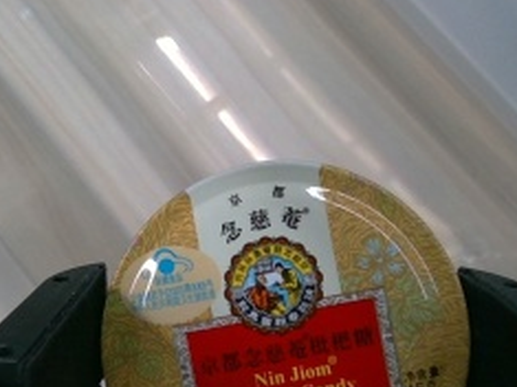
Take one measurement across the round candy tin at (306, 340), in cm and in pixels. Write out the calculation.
Physical span ≈ 6.0 cm
Edge pixels: (104, 340), (467, 340)
Span in the image = 467 − 104 = 363 px
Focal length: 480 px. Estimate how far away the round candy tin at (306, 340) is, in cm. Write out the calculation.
Distance from the camera = focal length × physical span ÷ span in the image = 480 × 6.0 ÷ 363 = 7.9 cm
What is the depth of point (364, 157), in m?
0.206
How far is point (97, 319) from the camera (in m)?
0.088
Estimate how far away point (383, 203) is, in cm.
7.9
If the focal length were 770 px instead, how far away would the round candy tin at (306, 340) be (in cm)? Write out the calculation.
Distance from the camera = focal length × physical span ÷ span in the image = 770 × 6.0 ÷ 363 = 12.7 cm
